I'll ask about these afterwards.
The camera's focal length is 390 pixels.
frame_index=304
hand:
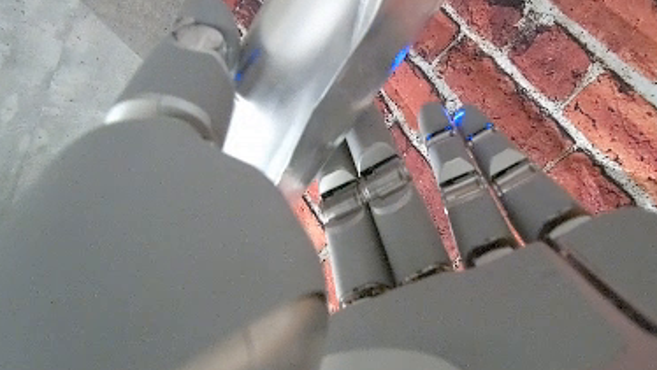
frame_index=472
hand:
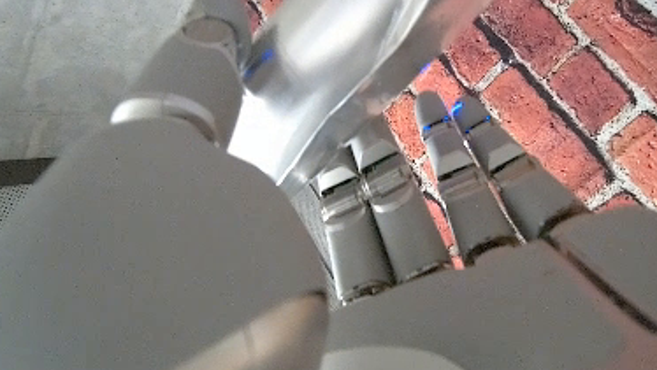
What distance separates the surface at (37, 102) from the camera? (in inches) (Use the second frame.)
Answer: 44.0 in
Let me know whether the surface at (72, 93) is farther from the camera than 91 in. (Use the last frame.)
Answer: no
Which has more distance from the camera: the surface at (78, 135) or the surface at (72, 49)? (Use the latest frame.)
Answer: the surface at (78, 135)
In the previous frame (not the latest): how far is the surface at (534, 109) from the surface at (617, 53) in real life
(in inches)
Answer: 3.7 in
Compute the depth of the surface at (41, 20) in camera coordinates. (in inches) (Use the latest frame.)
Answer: 37.5 in
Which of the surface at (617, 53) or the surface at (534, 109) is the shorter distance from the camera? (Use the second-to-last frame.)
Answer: the surface at (617, 53)
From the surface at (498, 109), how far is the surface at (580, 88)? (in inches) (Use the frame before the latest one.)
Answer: 3.5 in
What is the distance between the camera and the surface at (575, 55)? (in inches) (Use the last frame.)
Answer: 17.6 in
